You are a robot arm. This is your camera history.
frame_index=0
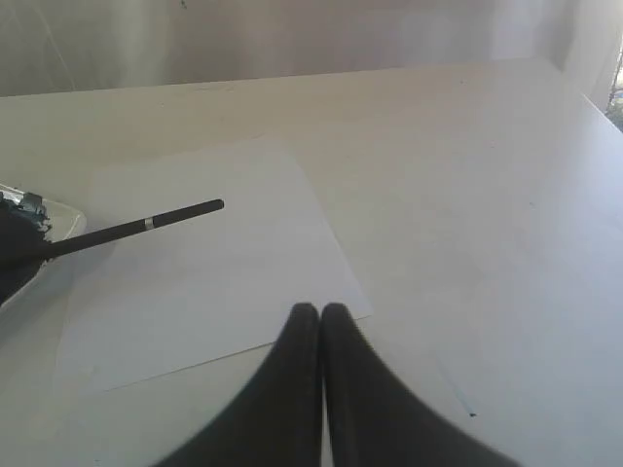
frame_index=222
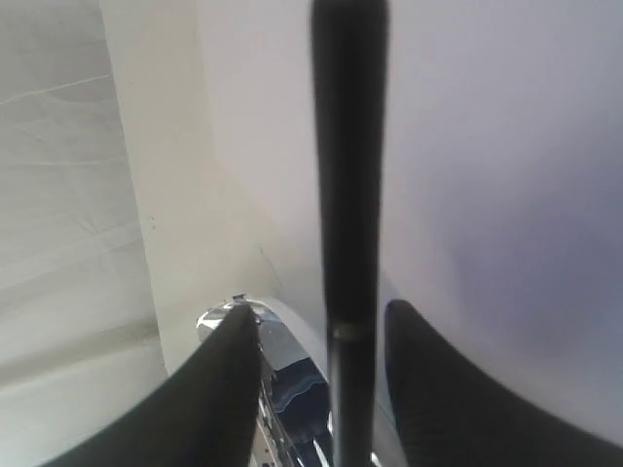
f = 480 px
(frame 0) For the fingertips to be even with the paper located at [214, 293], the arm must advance 21.5 cm.
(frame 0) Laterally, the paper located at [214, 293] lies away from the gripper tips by 7.1 cm to the left.
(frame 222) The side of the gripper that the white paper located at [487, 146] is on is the right.
